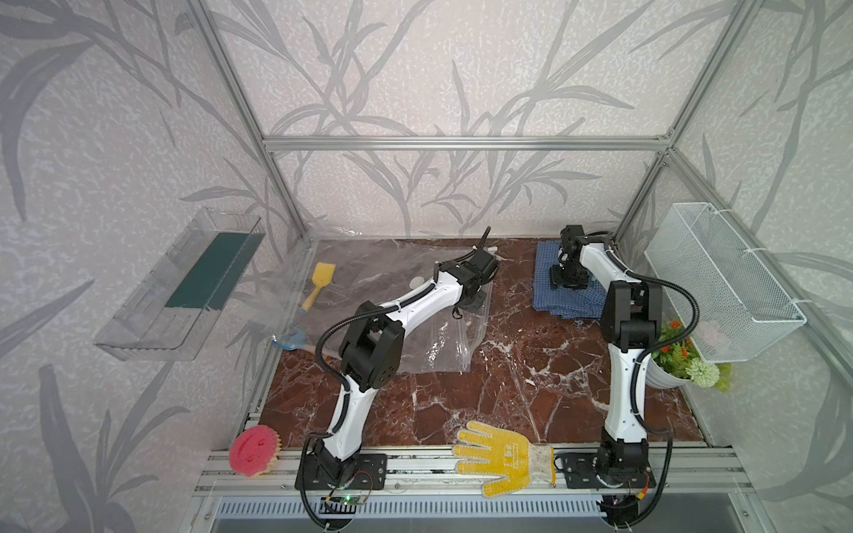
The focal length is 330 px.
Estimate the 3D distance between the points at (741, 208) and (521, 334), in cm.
61.5
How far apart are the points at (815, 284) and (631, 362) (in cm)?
36.3
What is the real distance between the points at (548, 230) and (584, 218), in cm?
13.6
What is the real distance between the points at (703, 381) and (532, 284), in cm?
50.1
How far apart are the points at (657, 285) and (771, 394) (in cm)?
37.5
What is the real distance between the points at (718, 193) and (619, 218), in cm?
38.5
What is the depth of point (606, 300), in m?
0.650
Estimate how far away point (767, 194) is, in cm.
69.9
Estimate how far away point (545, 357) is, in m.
0.932
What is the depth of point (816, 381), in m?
0.604
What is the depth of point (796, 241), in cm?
63.8
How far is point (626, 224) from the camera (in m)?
1.187
